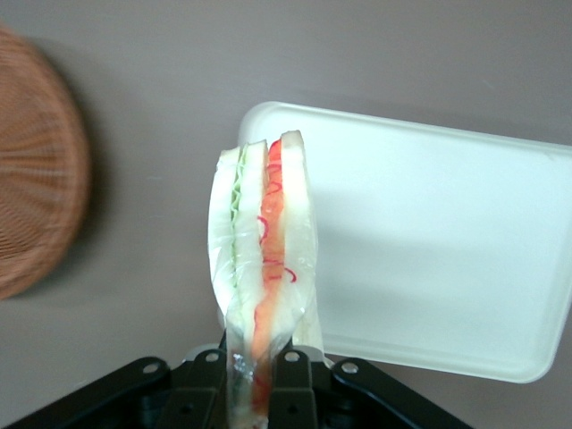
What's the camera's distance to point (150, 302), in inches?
15.8
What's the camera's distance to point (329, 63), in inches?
14.1
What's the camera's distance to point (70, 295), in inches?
15.9
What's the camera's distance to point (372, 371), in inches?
4.3
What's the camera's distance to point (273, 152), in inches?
6.5
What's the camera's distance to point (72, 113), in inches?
13.1
